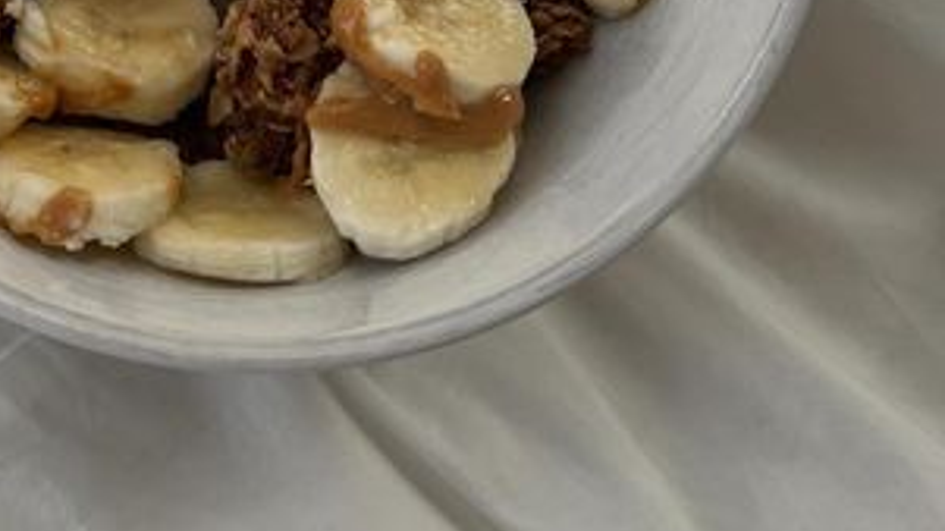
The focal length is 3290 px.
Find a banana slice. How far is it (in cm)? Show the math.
Pixel: (243, 230)
Edges: (142, 234), (340, 237)
Span in the image = √((340 − 142)² + (237 − 234)²) = 198 px
Physical span ≈ 3.0 cm
Depth = focal length × physical span / span in the image = 3290 × 3.0 / 198 = 49.8 cm
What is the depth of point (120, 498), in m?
0.529
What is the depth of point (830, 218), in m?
0.569
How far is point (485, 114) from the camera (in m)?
0.501
